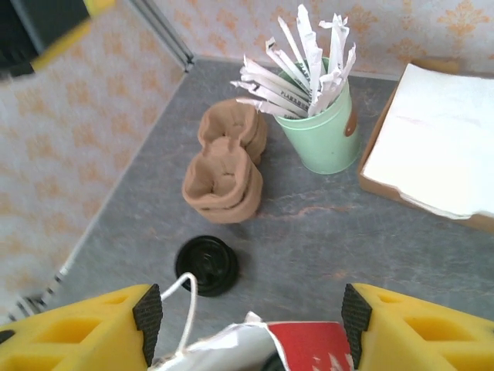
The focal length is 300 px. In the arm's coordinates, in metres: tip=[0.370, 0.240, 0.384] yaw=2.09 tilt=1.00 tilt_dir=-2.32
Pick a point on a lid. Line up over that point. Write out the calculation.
Lid: pixel (204, 256)
Going straight down, the gripper lands at: (371, 329)
Offset right in the image ≈ -0.228 m
Offset up in the image ≈ 0.106 m
Image right, in the arm's axes = (cos(yaw), sin(yaw)) = (cos(2.09), sin(2.09)) = (-0.496, 0.868)
Image up, in the arm's axes = (-sin(yaw), cos(yaw)) = (-0.868, -0.496)
Move = offset right × image right + offset up × image up = -0.228 × (-0.496, 0.868) + 0.106 × (-0.868, -0.496) = (0.021, -0.250) m
Goal = tip + move = (0.370, 0.240) + (0.021, -0.250) = (0.391, -0.010) m
Length of the move = √(0.021² + (-0.250)²) = 0.251 m
Lined up already (within 0.02 m)? 0.251 ≥ 0.02, so no
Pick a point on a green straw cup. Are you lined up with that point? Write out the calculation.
Green straw cup: pixel (323, 146)
Going straight down, the gripper lands at: (371, 329)
Offset right in the image ≈ -0.017 m
Offset up in the image ≈ 0.233 m
Image right, in the arm's axes = (cos(yaw), sin(yaw)) = (cos(2.09), sin(2.09)) = (-0.496, 0.868)
Image up, in the arm's axes = (-sin(yaw), cos(yaw)) = (-0.868, -0.496)
Move = offset right × image right + offset up × image up = -0.017 × (-0.496, 0.868) + 0.233 × (-0.868, -0.496) = (-0.194, -0.130) m
Goal = tip + move = (0.370, 0.240) + (-0.194, -0.130) = (0.176, 0.110) m
Length of the move = √((-0.194)² + (-0.130)²) = 0.234 m
Lined up (within 0.02 m)? 0.234 ≥ 0.02, so no
